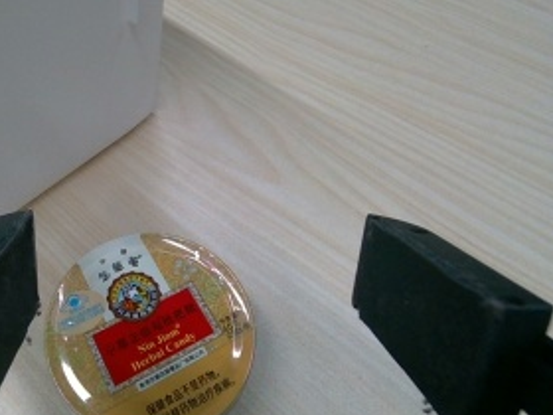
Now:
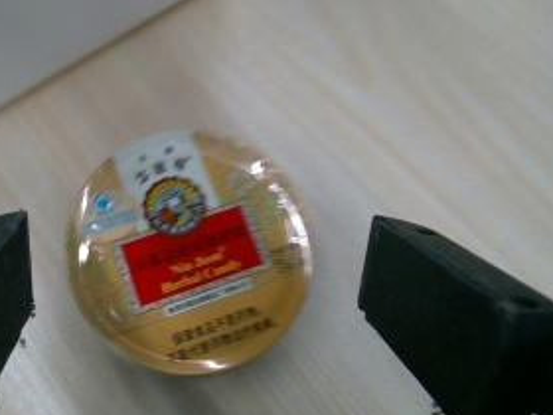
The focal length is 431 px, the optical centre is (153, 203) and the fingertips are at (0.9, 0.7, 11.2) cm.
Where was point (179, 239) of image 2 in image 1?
[141, 322]
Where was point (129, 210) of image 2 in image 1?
[96, 305]
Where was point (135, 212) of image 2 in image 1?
[101, 306]
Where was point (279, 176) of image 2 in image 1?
[215, 259]
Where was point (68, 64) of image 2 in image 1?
[33, 196]
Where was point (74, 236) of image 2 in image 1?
[51, 333]
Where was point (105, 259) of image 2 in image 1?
[80, 350]
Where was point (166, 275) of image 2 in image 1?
[135, 355]
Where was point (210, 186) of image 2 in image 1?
[161, 275]
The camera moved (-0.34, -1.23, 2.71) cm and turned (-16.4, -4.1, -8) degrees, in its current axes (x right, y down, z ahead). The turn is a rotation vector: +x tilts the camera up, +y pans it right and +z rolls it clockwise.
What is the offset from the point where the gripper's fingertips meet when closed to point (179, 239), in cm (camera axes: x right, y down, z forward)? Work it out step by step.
Match in image 1: (141, 322)
Lens distortion: small
Without the rotation = (141, 322) rotated by (16.4, 4.1, 8) degrees = (164, 195)
Parallax in y = 195 - 239 = -44 px
Pixels from centre = 195 - 203 = -8 px
Depth = (focal length × move down - pixels from centre × move ahead) / parallax = (431 × (-1.23) - (-8) × 2.71) / (-44) = (-530.13 - (-21.68)) / (-44) = -508.45 / (-44) = 11.6 cm
Right of the camera = (x - centre x) × depth / focal length = (179 - 153) × 11.6 / 431 = 0.7 cm
Down from the camera = (y - centre y) × depth / focal length = (239 - 203) × 11.6 / 431 = 1.0 cm
From the fingertips = (right, down, depth) - fingertips = (0.7, 1.0, 11.6) - (0.9, 0.7, 11.2) = (-0.2, 0.3, 0.4) cm
If I closed now, would that point be between the fingertips? yes
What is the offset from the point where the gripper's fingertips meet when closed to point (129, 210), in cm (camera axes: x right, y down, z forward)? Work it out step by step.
Match in image 1: (96, 305)
Lens distortion: small
Without the rotation = (96, 305) rotated by (16.4, 4.1, 8) degrees = (123, 173)
Parallax in y = 173 - 210 = -37 px
Pixels from centre = 173 - 203 = -30 px
Depth = (focal length × move down - pixels from centre × move ahead) / parallax = (431 × (-1.23) - (-30) × 2.71) / (-37) = (-530.13 - (-81.3)) / (-37) = -448.83 / (-37) = 12.1 cm
Right of the camera = (x - centre x) × depth / focal length = (129 - 153) × 12.1 / 431 = -0.7 cm
Down from the camera = (y - centre y) × depth / focal length = (210 - 203) × 12.1 / 431 = 0.2 cm
From the fingertips = (right, down, depth) - fingertips = (-0.7, 0.2, 12.1) - (0.9, 0.7, 11.2) = (-1.6, -0.5, 0.9) cm
If I closed now, would that point be between the fingertips? maybe
